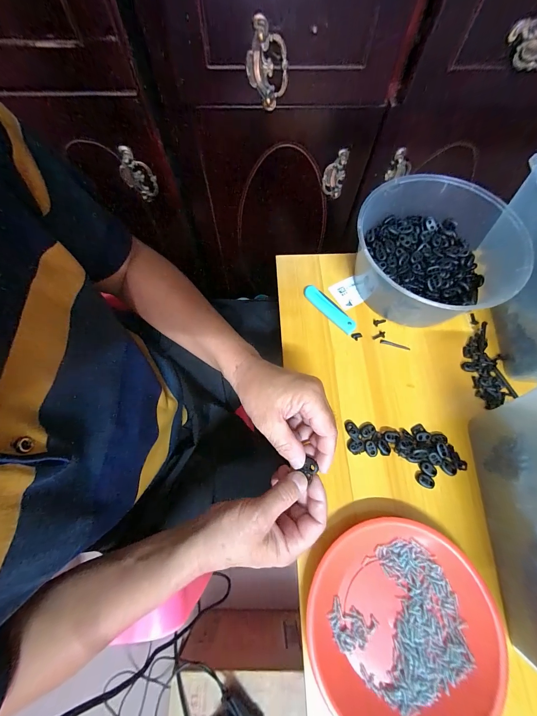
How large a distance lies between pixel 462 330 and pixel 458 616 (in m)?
0.363

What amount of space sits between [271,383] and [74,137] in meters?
0.458

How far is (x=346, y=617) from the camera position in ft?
0.991

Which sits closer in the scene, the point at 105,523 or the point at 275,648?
the point at 105,523

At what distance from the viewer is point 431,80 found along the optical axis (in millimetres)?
392

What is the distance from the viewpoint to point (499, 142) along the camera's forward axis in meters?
0.474

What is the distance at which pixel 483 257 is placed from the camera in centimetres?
48.9

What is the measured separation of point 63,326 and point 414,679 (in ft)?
1.561

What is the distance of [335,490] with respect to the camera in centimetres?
35.3

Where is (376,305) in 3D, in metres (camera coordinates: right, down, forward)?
(0.171, -0.083, 0.439)

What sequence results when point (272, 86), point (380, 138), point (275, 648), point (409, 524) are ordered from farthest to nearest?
point (275, 648), point (380, 138), point (272, 86), point (409, 524)

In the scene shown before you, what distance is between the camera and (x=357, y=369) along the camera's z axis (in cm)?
41.5

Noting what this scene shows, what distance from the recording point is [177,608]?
12.59 inches

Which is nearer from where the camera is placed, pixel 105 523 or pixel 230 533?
pixel 230 533

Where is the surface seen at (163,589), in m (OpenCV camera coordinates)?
(-0.093, 0.207, 0.249)

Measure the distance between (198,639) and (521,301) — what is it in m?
0.878

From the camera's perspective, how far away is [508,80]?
379 mm

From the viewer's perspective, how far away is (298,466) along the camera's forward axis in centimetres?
28.3

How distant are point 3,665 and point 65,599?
6.5 cm

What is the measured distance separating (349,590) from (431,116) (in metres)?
0.673

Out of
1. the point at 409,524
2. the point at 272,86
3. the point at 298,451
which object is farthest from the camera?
the point at 272,86

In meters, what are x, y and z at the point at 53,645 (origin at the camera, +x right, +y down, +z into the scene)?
(-0.192, 0.258, 0.250)
